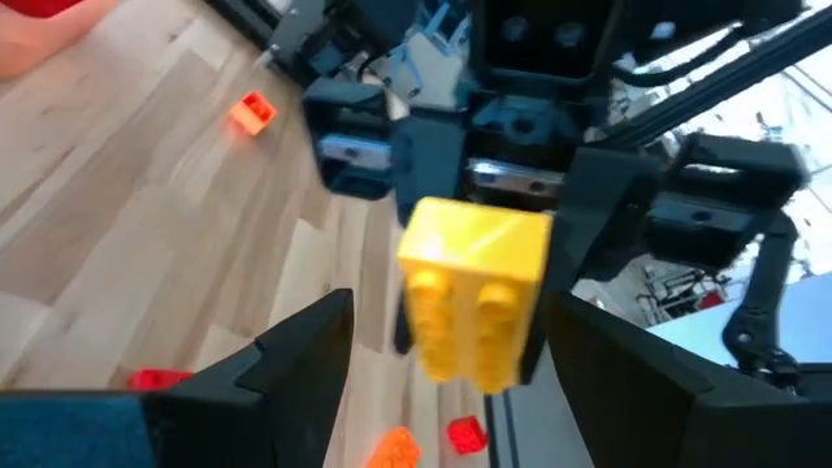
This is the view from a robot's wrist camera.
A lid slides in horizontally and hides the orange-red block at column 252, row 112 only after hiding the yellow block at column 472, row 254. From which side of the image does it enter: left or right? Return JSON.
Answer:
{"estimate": "right"}
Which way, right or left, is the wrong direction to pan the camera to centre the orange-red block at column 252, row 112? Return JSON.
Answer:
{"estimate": "right"}
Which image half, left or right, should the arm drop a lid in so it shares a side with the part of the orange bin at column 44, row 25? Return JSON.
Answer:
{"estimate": "left"}
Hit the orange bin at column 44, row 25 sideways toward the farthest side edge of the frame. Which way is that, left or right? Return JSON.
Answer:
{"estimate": "right"}
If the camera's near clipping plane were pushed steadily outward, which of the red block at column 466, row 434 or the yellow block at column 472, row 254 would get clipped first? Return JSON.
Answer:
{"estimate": "the yellow block"}
